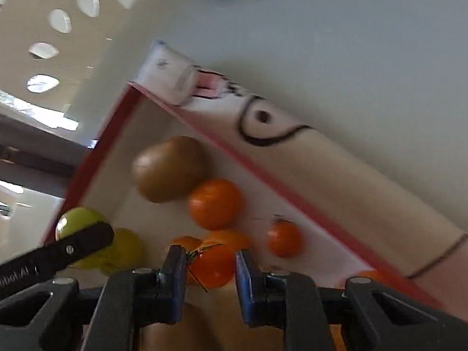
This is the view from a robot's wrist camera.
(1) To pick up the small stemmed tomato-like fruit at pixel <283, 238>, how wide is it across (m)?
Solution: 0.025m
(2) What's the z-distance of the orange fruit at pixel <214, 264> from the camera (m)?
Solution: 0.243m
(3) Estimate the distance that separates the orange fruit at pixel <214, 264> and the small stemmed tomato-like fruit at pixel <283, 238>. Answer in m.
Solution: 0.051m
